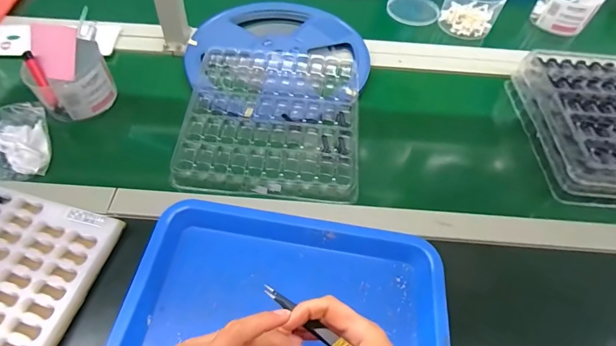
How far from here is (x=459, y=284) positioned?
3.230ft

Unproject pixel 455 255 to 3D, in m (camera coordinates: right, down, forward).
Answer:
(0.387, 0.216, 0.995)

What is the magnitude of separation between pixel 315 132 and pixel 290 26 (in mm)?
280

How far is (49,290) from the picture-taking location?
1.332 feet

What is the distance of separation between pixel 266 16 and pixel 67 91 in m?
0.380

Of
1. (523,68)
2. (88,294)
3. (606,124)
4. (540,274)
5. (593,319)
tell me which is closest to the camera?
(88,294)

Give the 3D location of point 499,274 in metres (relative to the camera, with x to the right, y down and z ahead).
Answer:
(0.470, 0.250, 0.934)

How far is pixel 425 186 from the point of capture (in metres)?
1.031

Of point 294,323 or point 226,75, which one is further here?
point 226,75

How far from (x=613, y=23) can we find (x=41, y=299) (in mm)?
1951

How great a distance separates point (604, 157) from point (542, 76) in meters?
0.162

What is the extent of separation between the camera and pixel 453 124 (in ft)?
3.222

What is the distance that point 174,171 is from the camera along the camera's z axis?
498 mm

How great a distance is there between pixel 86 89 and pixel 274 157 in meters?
0.294

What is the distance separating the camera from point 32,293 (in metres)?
0.373

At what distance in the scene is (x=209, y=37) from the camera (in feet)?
2.186

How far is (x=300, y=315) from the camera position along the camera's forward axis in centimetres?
30.2

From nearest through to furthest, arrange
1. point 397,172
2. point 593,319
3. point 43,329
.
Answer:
point 43,329 < point 593,319 < point 397,172

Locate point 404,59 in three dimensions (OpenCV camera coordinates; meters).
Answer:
(0.176, -0.211, 0.696)

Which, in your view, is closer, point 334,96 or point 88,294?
point 88,294

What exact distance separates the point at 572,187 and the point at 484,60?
0.901ft

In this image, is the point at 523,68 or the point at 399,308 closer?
the point at 399,308

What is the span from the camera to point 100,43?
0.636 meters
